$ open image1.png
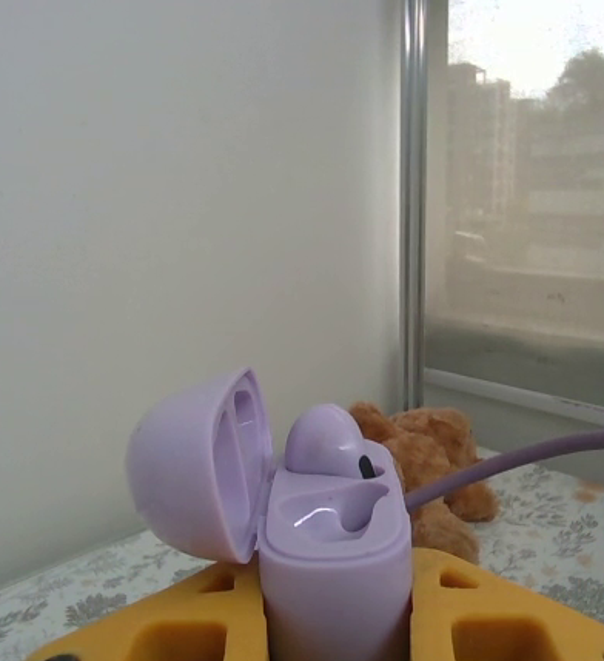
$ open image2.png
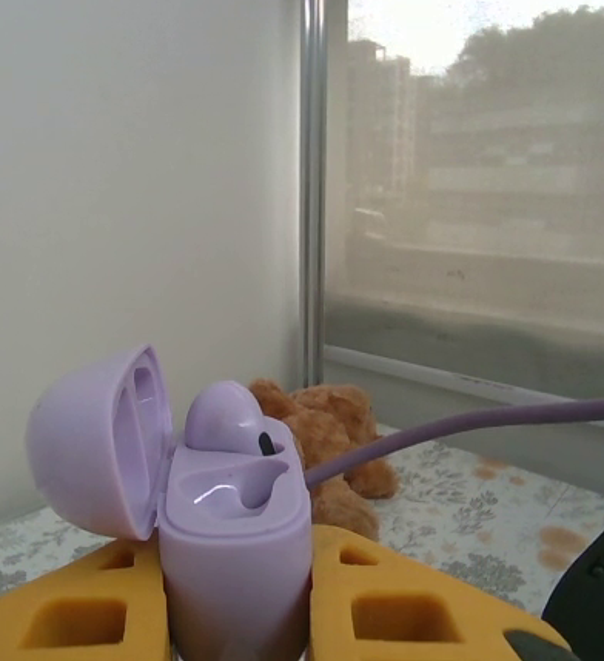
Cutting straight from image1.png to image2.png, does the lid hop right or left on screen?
Left.
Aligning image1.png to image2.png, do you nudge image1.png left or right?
Left.
